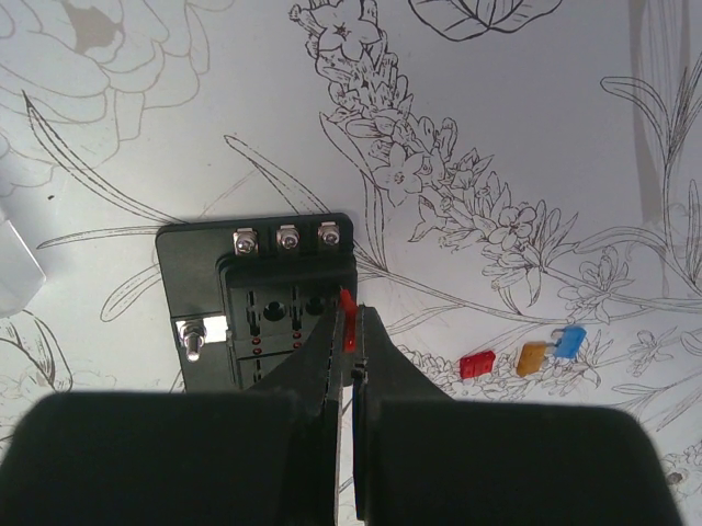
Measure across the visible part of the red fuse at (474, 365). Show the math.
True size ≈ 1.9 cm
Edges: (460, 369), (494, 360)
Apparent size = √((494 - 460)² + (369 - 360)²) = 35 px
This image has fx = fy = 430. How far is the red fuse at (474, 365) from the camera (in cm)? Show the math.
Depth = focal length × true size / apparent size = 430 × 1.9 / 35 = 23.3 cm
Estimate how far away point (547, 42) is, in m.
0.156
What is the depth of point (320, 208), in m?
0.163
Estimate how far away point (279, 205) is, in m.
0.158
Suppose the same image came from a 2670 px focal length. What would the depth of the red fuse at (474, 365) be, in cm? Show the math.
Depth = focal length × true size / apparent size = 2670 × 1.9 / 35 = 144.9 cm
